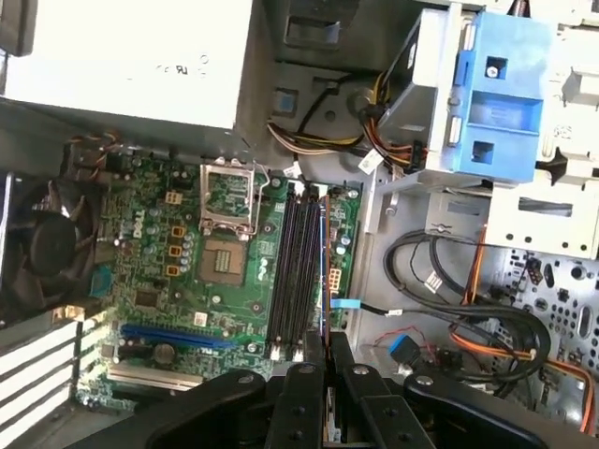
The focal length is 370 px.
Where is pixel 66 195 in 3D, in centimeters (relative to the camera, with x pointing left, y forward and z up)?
(16.3, 25.6, 2.3)

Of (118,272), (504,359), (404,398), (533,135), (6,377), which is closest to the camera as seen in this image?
(404,398)

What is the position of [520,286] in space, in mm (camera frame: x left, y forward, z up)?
(-198, 330, -52)

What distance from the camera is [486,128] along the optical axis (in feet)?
0.612

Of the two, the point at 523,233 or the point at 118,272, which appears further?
the point at 118,272

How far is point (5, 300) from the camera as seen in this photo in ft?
0.692

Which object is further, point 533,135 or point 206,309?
point 206,309

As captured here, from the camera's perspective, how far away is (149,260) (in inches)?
13.76

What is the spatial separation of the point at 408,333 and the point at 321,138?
0.205 m

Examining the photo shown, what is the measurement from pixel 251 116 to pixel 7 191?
0.479 ft

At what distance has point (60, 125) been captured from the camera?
0.257 m

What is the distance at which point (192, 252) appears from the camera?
34.8cm

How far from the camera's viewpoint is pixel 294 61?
34.6 centimetres

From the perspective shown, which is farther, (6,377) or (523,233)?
(6,377)

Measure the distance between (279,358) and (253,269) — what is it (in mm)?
88

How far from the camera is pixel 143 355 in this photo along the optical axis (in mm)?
348

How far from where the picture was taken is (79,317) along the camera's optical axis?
329mm

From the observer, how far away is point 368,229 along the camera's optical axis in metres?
0.348

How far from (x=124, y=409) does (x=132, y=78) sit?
31.1 centimetres

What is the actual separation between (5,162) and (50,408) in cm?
23.0

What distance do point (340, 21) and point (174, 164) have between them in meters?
0.208

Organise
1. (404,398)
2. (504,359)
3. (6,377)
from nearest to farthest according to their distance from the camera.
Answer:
1. (404,398)
2. (6,377)
3. (504,359)

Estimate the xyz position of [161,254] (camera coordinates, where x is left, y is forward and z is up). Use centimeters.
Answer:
(13.1, 34.9, -2.5)
